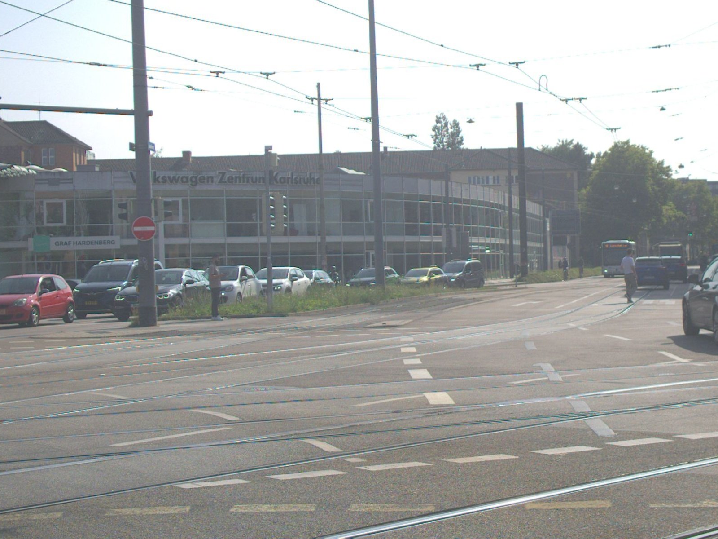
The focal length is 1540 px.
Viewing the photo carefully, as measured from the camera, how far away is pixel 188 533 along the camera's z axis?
8.43 m

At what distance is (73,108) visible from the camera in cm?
3882

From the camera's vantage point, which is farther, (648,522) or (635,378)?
(635,378)

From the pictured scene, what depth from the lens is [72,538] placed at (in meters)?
8.36

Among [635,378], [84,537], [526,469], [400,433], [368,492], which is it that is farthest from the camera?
[635,378]

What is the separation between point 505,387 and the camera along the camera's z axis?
1786 cm

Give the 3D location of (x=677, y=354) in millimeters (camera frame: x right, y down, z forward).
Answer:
(4679, 1235, 22575)

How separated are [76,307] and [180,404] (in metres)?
28.6

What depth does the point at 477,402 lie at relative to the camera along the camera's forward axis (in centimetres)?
1589

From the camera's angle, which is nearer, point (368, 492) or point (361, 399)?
point (368, 492)

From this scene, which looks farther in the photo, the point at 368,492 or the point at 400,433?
the point at 400,433

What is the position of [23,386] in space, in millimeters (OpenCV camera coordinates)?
(-4368, 1521, 20019)

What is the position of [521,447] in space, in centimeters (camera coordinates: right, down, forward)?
(126, 138, 1200)

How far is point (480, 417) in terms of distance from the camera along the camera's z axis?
1444 cm

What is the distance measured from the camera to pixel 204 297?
42.9 m

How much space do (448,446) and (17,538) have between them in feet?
15.7

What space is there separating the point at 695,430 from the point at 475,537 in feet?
17.1

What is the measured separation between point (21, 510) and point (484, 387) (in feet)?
29.9

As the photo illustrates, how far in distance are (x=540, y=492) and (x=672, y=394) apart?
7.20m

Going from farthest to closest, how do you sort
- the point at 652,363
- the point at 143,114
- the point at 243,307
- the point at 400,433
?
the point at 243,307 → the point at 143,114 → the point at 652,363 → the point at 400,433

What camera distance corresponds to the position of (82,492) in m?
9.97

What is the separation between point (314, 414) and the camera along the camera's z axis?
1506cm

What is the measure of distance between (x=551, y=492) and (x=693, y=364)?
469 inches
